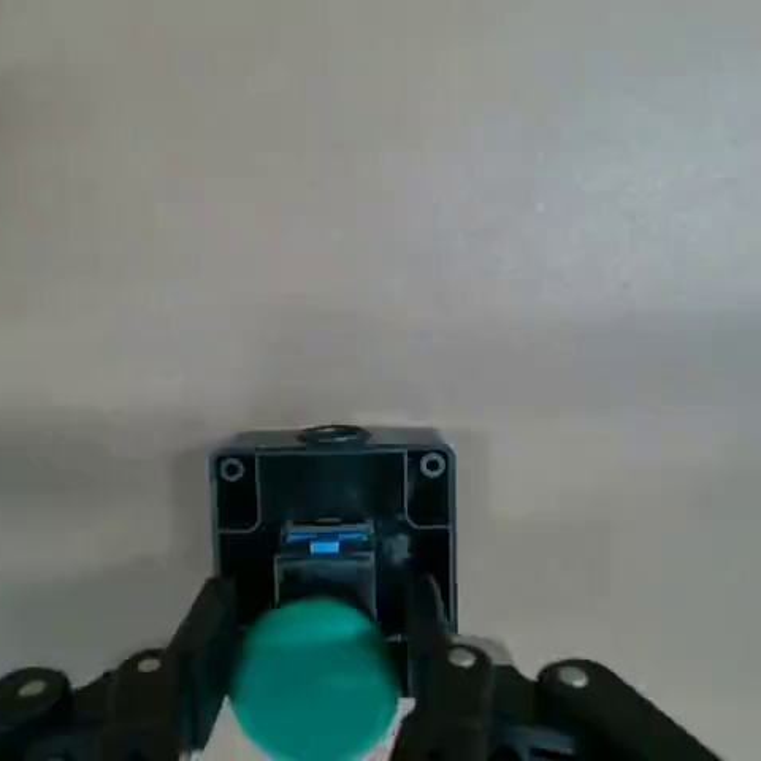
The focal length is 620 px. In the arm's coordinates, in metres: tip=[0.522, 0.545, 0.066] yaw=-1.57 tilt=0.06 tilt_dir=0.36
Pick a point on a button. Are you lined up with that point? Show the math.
Button: at (314, 680)
Going straight down, the gripper lands at: (325, 598)
Error right in the picture ≈ 0.000 m
Error up in the picture ≈ -0.009 m
Picture right, in the arm's axes = (cos(yaw), sin(yaw)) = (cos(-1.57), sin(-1.57)) = (0.001, -1.000)
Picture up, in the arm's axes = (-sin(yaw), cos(yaw)) = (1.000, 0.001)
Move = error right * picture right + error up * picture up = 0.000 * (0.001, -1.000) + (-0.009) * (1.000, 0.001) = (-0.009, 0.000) m
New position = tip + move = (0.522, 0.545) + (-0.009, 0.000) = (0.513, 0.545) m
Distance to move = sqrt((-0.009)^2 + 0.000^2) = 0.009 m
Lined up (within 0.02 m)? 0.009 < 0.02, so yes
